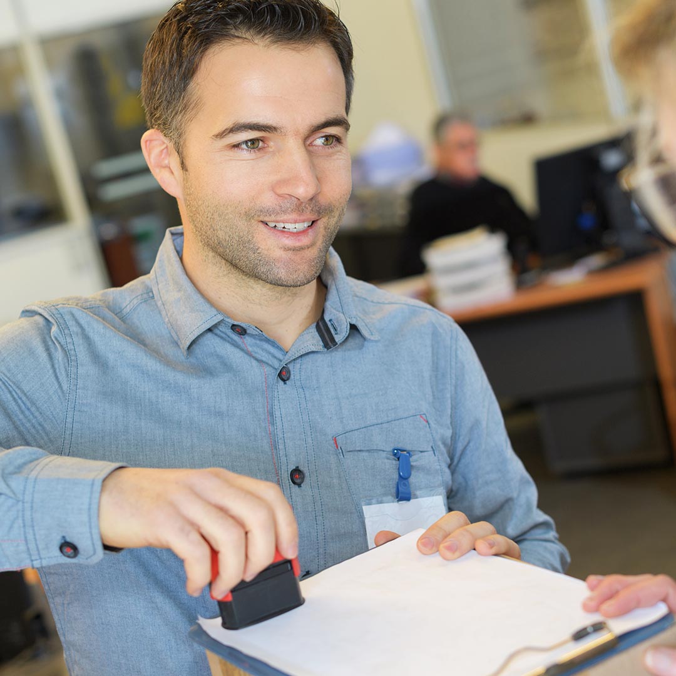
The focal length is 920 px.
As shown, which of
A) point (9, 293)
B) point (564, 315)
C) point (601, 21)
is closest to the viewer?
point (564, 315)

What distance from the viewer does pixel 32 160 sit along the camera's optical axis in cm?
594

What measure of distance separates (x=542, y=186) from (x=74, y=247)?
3409mm

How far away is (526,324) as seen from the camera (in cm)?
366

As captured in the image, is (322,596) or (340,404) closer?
(322,596)

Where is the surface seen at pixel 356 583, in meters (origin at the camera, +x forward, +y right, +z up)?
(0.86, 0.02, -0.23)

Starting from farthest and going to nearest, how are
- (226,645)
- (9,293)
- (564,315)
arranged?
1. (9,293)
2. (564,315)
3. (226,645)

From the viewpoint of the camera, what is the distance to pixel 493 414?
1.43 meters

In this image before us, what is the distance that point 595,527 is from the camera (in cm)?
333

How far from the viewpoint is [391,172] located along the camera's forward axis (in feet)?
19.4

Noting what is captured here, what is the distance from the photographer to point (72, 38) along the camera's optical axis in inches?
235

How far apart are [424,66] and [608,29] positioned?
5623mm

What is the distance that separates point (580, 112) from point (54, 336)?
432cm

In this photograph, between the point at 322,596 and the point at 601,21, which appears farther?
the point at 601,21

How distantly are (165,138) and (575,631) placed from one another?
3.32 ft

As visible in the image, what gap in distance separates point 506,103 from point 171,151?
4477mm

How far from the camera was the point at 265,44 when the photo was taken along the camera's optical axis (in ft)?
4.27

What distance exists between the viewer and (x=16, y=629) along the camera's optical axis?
91.9 inches

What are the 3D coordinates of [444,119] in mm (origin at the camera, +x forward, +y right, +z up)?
(4934, 570, 1176)

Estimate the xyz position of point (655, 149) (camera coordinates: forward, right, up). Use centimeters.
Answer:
(94, 33, 19)

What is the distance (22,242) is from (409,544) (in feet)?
17.7

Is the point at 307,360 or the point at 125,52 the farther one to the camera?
the point at 125,52

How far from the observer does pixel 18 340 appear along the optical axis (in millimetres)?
1215
